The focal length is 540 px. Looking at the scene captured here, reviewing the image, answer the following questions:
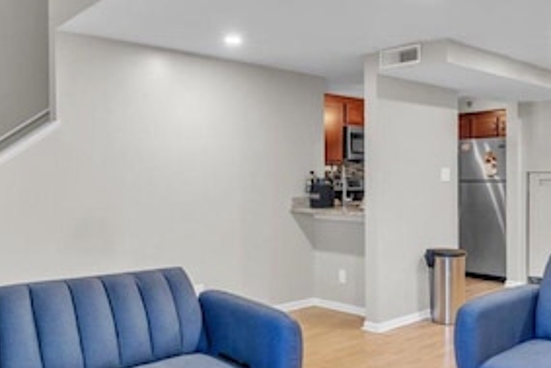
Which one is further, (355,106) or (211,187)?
(355,106)

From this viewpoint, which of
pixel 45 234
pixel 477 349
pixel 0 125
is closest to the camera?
pixel 477 349

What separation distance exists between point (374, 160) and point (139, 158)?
1.84m

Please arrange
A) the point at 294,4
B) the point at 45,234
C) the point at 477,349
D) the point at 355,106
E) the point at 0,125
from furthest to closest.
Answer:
1. the point at 355,106
2. the point at 0,125
3. the point at 45,234
4. the point at 294,4
5. the point at 477,349

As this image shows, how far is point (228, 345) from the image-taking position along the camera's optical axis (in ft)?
8.38

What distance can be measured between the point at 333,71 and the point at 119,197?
2.26 metres

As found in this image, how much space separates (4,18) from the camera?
459 centimetres

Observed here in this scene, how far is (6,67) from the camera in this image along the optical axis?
4594mm

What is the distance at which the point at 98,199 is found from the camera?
4086 millimetres

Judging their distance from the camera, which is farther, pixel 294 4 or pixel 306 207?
pixel 306 207

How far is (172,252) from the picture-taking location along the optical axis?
14.7 ft

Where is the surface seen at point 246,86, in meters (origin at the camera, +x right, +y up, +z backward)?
(-0.23, 0.87, -4.88)

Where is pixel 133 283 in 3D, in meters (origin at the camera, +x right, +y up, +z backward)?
(-0.64, -0.46, -2.64)

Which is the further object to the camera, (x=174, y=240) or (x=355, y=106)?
(x=355, y=106)

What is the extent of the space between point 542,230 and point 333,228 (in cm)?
255

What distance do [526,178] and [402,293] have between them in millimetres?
2495

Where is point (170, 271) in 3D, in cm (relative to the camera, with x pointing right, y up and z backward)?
(-50, -43, -277)

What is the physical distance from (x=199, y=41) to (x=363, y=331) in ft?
8.60

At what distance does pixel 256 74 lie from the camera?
16.3 ft

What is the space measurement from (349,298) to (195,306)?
2637 mm

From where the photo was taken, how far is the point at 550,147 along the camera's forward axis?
5751mm

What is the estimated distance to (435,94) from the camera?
16.0 ft

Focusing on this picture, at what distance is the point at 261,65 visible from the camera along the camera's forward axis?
496 centimetres
